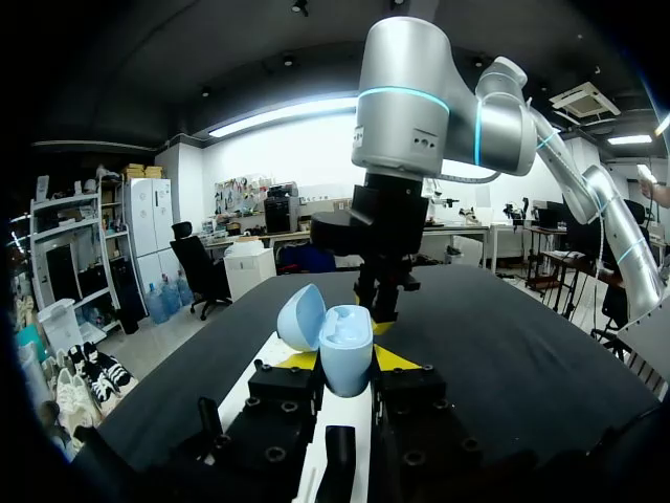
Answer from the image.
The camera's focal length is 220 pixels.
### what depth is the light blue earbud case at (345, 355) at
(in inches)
3.7 inches

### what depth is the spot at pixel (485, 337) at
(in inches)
10.8 inches

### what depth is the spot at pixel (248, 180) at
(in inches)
119.7 inches

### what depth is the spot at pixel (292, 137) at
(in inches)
113.6 inches

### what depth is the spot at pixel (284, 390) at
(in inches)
2.8 inches

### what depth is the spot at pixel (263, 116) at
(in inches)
94.3 inches

